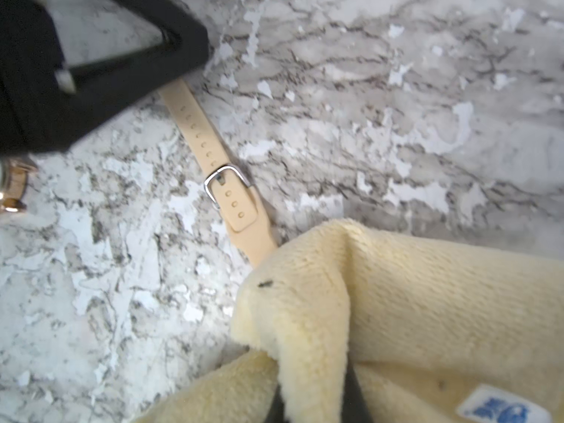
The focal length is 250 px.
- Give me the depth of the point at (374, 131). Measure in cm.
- around 10.8 cm
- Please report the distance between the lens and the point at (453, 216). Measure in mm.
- around 97 mm
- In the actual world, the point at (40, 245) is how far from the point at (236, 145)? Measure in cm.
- around 12.6 cm
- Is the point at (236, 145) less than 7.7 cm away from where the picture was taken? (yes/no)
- no
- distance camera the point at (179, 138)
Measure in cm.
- around 13.5 cm
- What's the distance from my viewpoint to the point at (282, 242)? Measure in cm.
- around 11.7 cm
